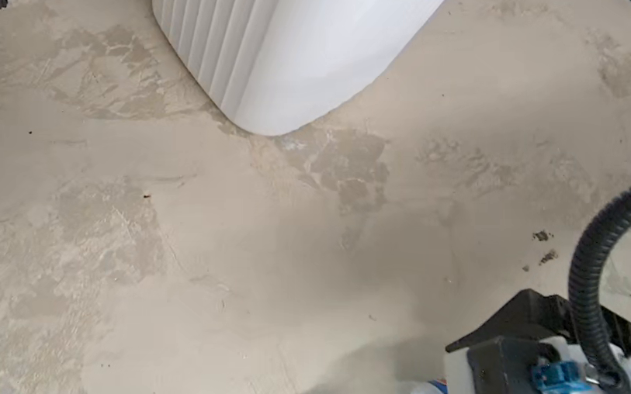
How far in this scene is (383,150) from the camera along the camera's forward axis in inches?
19.81

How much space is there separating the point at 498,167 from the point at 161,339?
13.85 inches

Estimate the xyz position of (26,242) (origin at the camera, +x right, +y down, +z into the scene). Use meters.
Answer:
(-0.211, 0.032, 0.351)

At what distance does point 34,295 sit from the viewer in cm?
34.0

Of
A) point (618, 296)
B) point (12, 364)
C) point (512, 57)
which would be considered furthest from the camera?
point (512, 57)

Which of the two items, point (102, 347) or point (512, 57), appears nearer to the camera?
point (102, 347)

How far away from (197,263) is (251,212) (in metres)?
0.061

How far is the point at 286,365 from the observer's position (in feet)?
1.287

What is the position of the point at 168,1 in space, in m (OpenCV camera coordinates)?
(-0.126, -0.156, 0.416)

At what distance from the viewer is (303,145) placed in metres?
0.474

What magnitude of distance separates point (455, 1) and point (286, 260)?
0.380 m

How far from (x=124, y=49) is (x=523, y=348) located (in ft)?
1.203

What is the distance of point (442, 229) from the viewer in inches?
19.36

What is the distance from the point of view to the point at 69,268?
35.6cm

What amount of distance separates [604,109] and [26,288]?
23.76 inches

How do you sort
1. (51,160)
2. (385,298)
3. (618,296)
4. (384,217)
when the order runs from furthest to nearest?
(618,296)
(384,217)
(385,298)
(51,160)

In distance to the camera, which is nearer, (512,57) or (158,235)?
(158,235)

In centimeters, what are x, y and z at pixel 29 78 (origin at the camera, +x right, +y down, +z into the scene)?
(-24.4, -9.3, 39.8)

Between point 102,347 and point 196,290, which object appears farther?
point 196,290

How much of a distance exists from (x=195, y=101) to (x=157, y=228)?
11.9cm

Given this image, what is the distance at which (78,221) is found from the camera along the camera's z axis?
1.214ft

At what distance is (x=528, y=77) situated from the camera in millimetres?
617

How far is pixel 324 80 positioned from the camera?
0.389 meters
